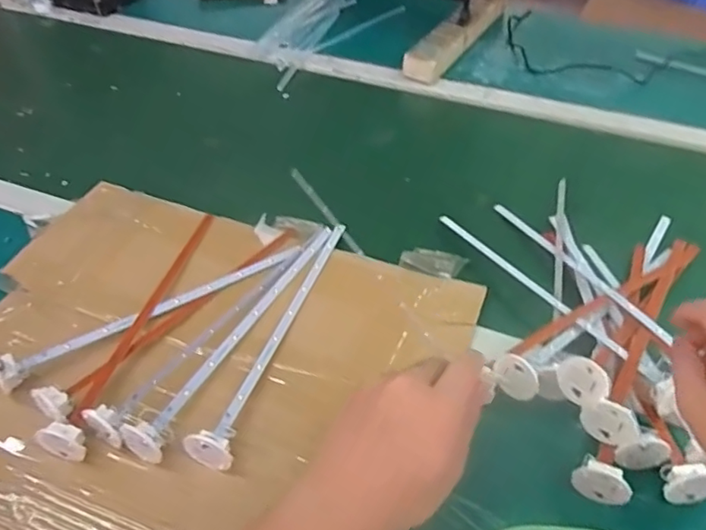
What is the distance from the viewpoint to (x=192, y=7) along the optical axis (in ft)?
3.624

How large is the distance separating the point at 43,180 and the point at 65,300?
0.793 feet

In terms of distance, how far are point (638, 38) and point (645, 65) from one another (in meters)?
0.137

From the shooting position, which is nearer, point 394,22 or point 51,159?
point 51,159

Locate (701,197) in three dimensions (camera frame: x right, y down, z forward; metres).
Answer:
(0.408, -0.079, 0.682)

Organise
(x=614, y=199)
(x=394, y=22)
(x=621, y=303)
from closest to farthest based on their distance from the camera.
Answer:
(x=621, y=303), (x=614, y=199), (x=394, y=22)

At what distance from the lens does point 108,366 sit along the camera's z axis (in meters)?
0.498

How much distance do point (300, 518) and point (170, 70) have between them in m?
0.757

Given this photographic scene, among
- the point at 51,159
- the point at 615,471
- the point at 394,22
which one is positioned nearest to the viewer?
the point at 615,471

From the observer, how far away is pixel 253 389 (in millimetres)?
491

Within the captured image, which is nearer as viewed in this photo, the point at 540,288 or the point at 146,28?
the point at 540,288

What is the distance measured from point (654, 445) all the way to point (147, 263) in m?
0.482

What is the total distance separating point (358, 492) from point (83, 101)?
766 millimetres

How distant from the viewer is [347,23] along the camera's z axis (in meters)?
1.035

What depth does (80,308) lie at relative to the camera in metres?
0.566

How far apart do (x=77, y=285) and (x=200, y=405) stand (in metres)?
0.195

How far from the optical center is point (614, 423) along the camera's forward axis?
1.386 ft

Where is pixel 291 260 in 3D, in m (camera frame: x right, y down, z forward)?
(-0.063, -0.004, 0.597)

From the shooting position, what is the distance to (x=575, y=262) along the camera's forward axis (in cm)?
58.7

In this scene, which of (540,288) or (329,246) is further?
(329,246)

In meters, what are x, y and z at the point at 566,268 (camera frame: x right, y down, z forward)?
(0.211, 0.003, 0.577)

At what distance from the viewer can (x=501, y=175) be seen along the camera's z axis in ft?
2.388

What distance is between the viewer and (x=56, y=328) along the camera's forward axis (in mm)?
554
